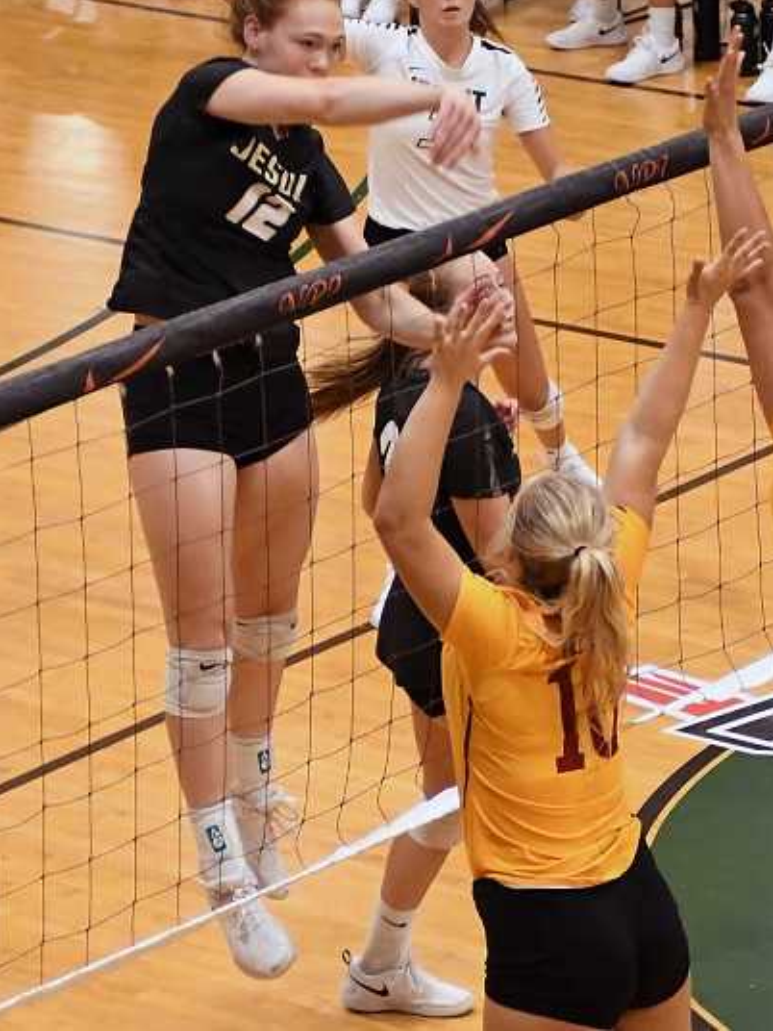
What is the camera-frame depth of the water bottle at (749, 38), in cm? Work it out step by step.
Opposite edges: (740, 0), (753, 76)
Actual size parallel to the image plane ~ 37.7 cm
Size in the image = sqrt((753 - 740)**2 + (76 - 0)**2) = 77 px
Focal length ~ 2820 px
Distance from the camera = focal length * actual size / size in the image = 2820 * 37.7 / 77 = 1380.7 cm
